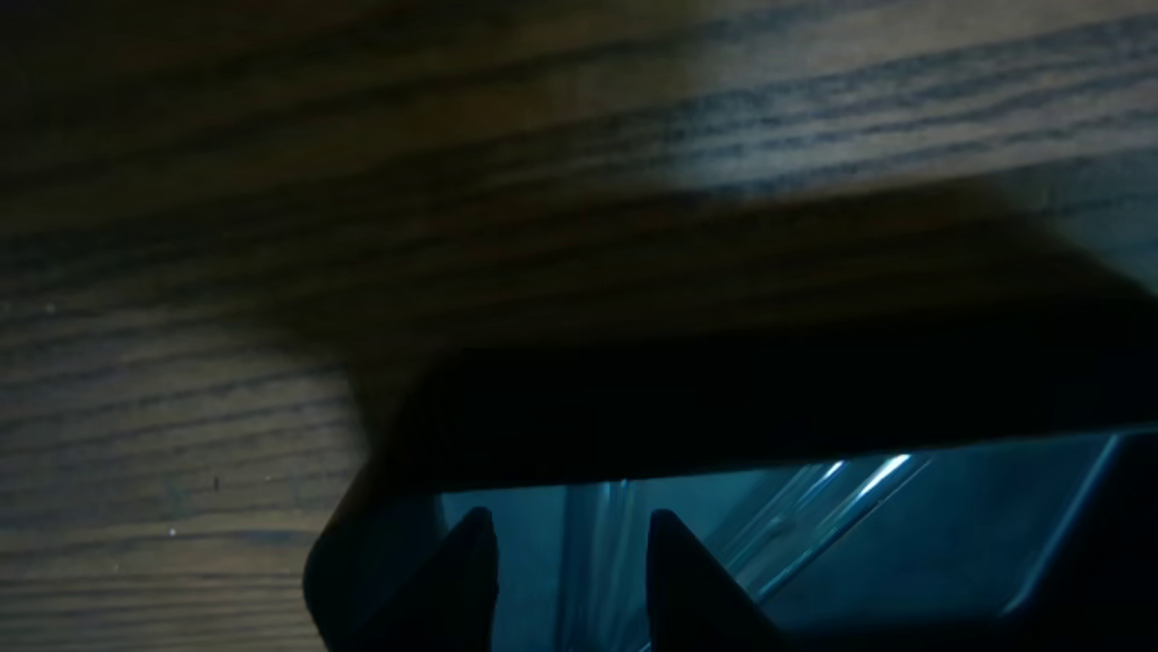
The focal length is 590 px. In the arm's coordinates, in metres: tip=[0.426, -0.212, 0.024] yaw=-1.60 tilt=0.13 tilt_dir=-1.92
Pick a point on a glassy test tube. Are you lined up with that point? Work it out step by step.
Glassy test tube: pixel (597, 546)
Going straight down, the gripper lands at: (554, 423)
Error right in the picture ≈ 0.010 m
Error up in the picture ≈ -0.035 m
Picture right, in the arm's axes = (cos(yaw), sin(yaw)) = (cos(-1.60), sin(-1.60)) = (-0.029, -1.000)
Picture up, in the arm's axes = (-sin(yaw), cos(yaw)) = (1.000, -0.029)
Move = error right × picture right + error up × picture up = 0.010 × (-0.029, -1.000) + (-0.035) × (1.000, -0.029) = (-0.035, -0.009) m
Goal = tip + move = (0.426, -0.212) + (-0.035, -0.009) = (0.391, -0.221) m
Distance to move = √((-0.035)² + (-0.009)²) = 0.036 m
Lined up (within 0.02 m)? 0.036 ≥ 0.02, so no
